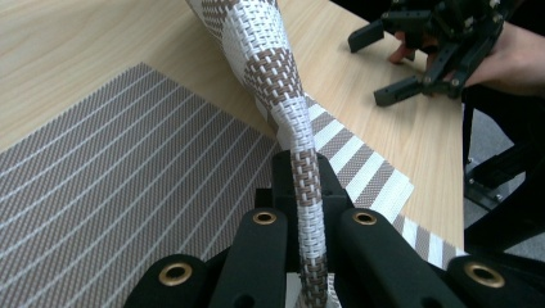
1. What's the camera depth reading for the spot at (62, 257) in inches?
Its depth is about 5 in.
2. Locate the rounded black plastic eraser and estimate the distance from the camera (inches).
I can't find the rounded black plastic eraser in this picture.
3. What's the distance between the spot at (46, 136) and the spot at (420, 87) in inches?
My estimate is 12 in.
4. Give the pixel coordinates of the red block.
No red block in view, so I can't say.
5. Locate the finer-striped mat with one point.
(109, 173)
